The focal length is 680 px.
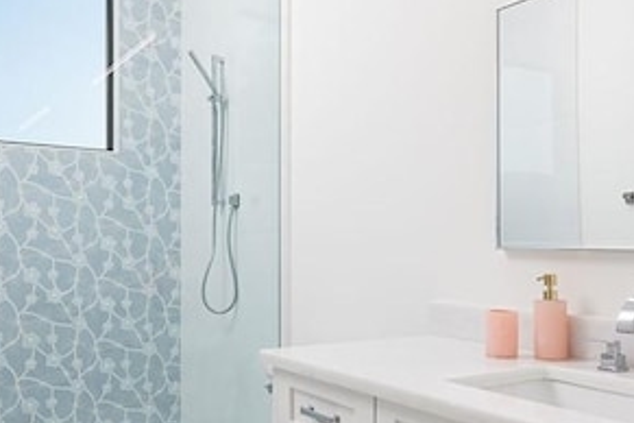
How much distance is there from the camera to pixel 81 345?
8.21ft

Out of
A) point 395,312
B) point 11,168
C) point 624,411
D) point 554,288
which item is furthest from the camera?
point 11,168

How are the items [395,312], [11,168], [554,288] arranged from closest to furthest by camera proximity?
[554,288]
[395,312]
[11,168]

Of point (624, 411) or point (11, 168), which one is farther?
point (11, 168)

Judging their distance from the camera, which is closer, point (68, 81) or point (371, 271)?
point (371, 271)

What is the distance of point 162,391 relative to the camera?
2.74 meters

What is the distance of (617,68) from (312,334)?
1344 millimetres

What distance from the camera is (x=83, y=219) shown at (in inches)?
102

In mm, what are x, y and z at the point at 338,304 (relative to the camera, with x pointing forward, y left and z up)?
(2255, -75, -317)

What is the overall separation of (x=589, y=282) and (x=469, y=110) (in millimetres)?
566

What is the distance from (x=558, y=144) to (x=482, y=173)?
233 mm

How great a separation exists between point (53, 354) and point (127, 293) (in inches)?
15.0

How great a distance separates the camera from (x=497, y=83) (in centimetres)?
171

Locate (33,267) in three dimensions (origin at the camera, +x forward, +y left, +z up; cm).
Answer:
(240, 100, -20)

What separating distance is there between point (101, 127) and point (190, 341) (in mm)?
920

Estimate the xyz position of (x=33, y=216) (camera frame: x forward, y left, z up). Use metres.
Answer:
(2.44, 1.01, -0.03)

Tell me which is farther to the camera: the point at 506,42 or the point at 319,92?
the point at 319,92

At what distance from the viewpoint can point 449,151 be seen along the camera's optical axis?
185 centimetres

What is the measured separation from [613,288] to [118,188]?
6.43ft

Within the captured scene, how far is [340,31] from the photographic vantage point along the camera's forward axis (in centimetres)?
232

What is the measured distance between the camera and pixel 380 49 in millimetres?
2130

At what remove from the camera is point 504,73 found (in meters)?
1.69

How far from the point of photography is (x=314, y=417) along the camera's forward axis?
1.41 meters
